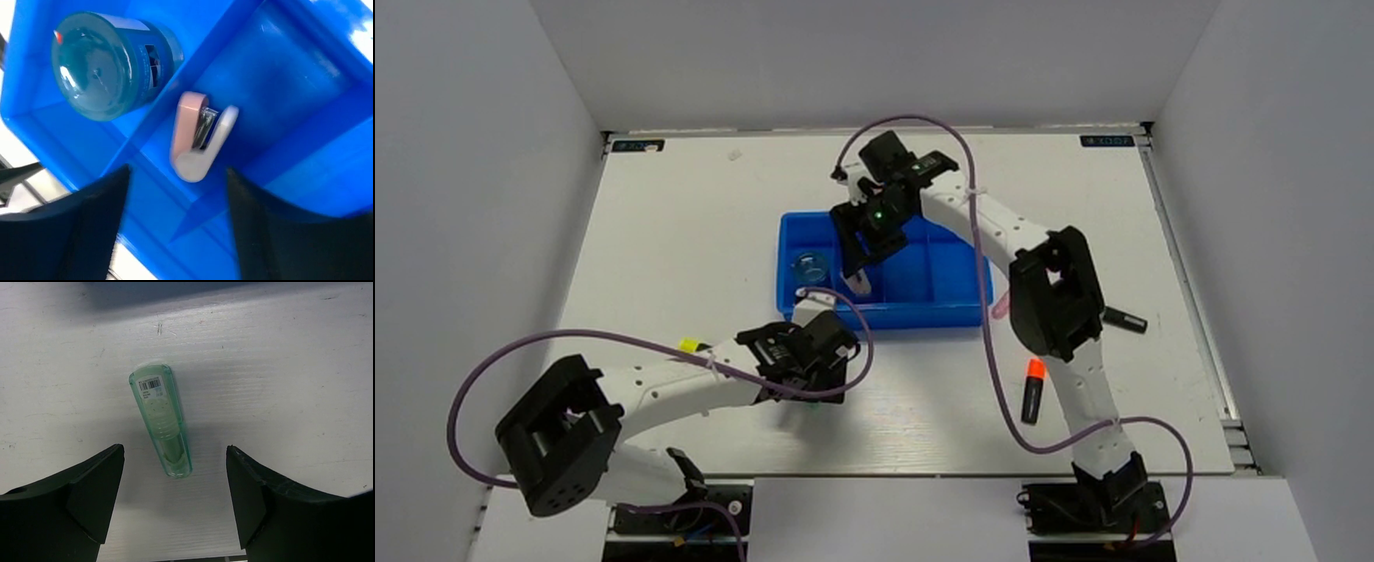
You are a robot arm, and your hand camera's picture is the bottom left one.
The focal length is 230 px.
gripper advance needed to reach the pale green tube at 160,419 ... 0.7 in
